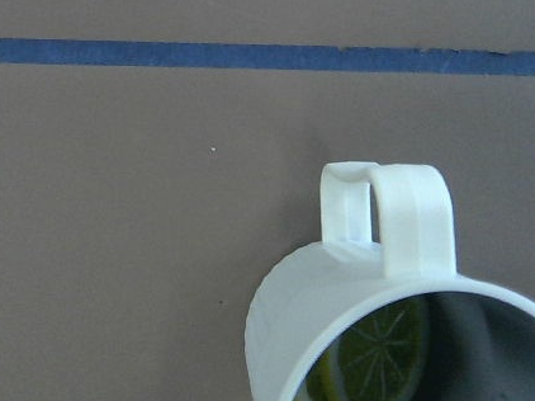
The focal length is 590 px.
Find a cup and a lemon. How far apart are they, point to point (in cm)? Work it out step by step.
Cup: at (313, 289), depth ≈ 18.5 cm
Lemon: at (373, 368), depth ≈ 21.0 cm
Difference across the image ≈ 4.3 cm
Depth difference = 21.0 - 18.5 = 2.5 cm
Distance = √(difference across the image² + depth difference²) = √(4.3² + 2.5²) = 5.0 cm
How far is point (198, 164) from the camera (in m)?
0.23
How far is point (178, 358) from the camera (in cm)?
23.2
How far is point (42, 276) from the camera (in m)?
0.23
